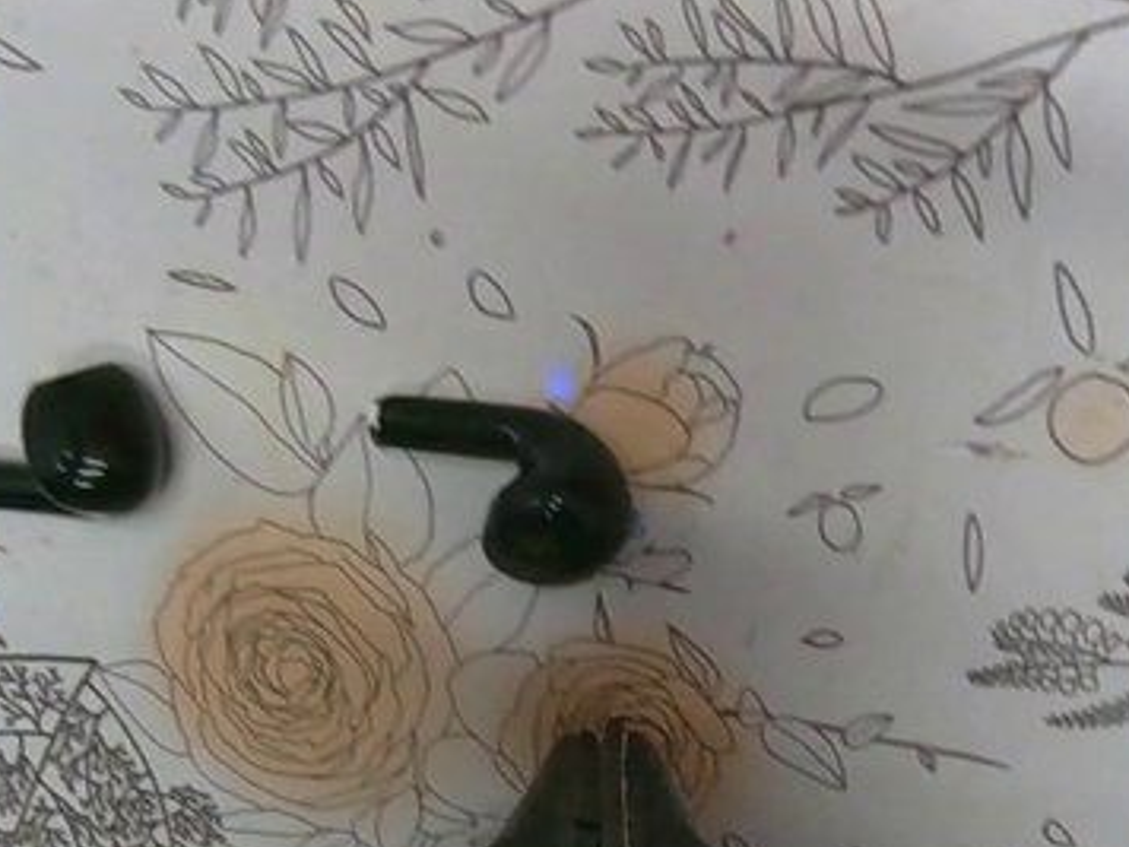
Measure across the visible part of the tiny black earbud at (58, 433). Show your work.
Real span: about 1.5 cm
Edges: (58, 379), (58, 512)
Apparent span = 512 - 379 = 133 px
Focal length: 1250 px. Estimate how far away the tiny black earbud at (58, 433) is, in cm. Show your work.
Depth = focal length * real span / apparent span = 1250 * 1.5 / 133 = 14.1 cm
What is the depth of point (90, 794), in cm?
17.2
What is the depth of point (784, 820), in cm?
15.1
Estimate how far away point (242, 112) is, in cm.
13.4
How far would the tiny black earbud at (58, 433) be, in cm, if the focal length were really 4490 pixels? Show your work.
Depth = focal length * real span / apparent span = 4490 * 1.5 / 133 = 50.6 cm
